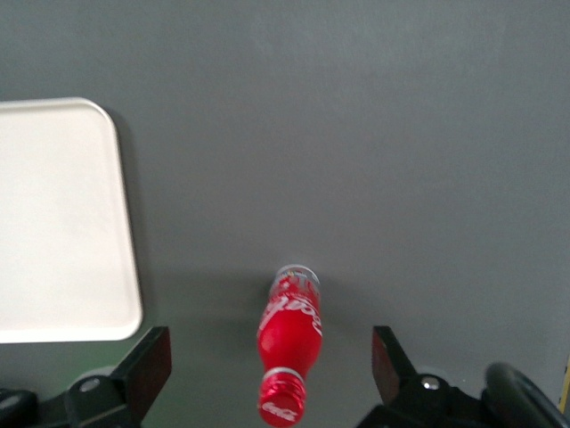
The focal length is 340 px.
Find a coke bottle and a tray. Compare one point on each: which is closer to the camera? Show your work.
Coke bottle: at (289, 348), depth ≈ 23.2 cm
Tray: at (61, 218), depth ≈ 37.2 cm
Compare the depths: 23.2 < 37.2
Answer: coke bottle
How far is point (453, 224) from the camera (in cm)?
36.0
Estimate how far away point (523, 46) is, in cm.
32.7
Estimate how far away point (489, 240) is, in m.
0.36
